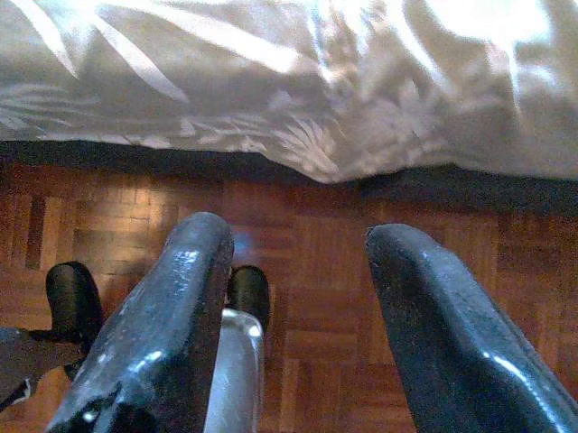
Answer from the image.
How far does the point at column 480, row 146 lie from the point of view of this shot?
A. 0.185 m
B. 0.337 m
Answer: B.
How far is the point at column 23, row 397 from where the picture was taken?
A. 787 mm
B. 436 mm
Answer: B.
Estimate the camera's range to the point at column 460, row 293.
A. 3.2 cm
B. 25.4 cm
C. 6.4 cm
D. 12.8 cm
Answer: C.
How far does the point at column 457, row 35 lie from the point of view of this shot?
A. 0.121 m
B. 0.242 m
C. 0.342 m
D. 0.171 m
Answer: B.
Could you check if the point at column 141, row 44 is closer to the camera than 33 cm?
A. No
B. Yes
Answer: B.
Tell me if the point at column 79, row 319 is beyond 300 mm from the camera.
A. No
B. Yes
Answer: B.
